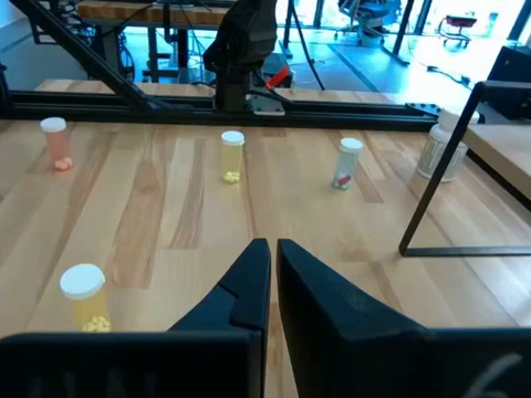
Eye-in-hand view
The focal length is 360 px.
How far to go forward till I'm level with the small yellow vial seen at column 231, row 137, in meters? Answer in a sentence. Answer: Measured along the approach axis, the fingertips are short of the small yellow vial seen at column 231, row 137 by 0.32 m.
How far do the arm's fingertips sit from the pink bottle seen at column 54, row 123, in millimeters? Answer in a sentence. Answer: The distance from the fingertips to the pink bottle seen at column 54, row 123 is 411 mm.
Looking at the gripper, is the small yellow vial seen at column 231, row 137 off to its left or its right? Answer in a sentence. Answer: To bring the tool in line with the small yellow vial seen at column 231, row 137, nudge it left.
